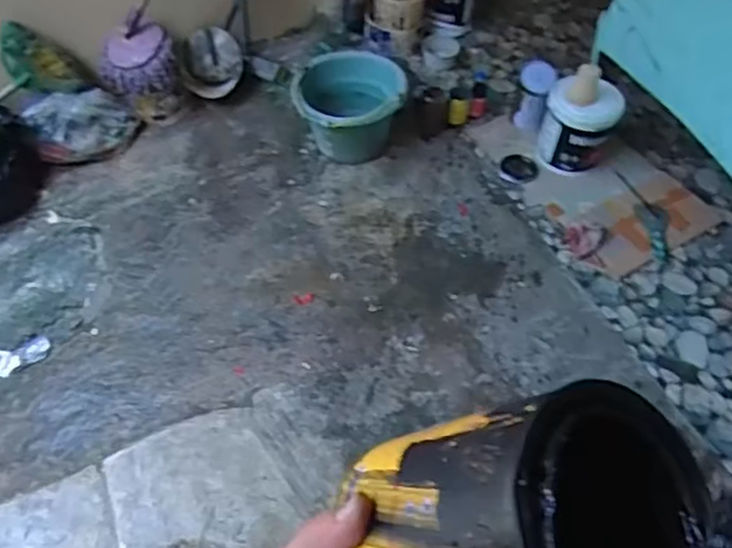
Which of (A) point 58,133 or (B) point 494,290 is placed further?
(A) point 58,133

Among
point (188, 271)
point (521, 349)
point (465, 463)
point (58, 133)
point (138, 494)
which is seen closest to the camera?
point (465, 463)

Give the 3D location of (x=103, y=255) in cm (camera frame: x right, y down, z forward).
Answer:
(-66.2, -4.6, 172.9)

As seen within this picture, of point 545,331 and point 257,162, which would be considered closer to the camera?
point 545,331

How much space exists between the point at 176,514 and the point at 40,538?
28.2cm

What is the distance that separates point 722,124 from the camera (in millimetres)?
1613

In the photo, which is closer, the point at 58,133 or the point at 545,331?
the point at 545,331

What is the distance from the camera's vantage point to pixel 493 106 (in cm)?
195.0

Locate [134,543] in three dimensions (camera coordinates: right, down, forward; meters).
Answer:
(-0.431, 0.504, 1.280)

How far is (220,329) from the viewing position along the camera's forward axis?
1576 millimetres

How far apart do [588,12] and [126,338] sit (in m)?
1.80

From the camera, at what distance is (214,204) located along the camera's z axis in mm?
1816

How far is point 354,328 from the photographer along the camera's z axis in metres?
1.55

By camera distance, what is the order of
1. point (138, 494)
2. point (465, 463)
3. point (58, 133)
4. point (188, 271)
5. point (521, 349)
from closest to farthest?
1. point (465, 463)
2. point (138, 494)
3. point (521, 349)
4. point (188, 271)
5. point (58, 133)

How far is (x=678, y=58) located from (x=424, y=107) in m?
0.63

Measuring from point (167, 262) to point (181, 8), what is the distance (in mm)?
731

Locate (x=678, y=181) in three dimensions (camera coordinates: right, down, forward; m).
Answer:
(0.815, -0.242, 1.804)

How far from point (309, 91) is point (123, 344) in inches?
31.81

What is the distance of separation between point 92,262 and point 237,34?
0.77 m

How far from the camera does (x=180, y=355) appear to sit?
5.093 ft

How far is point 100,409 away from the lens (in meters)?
1.50

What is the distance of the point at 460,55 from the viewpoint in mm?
2087

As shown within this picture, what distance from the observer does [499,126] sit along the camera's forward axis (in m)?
1.91
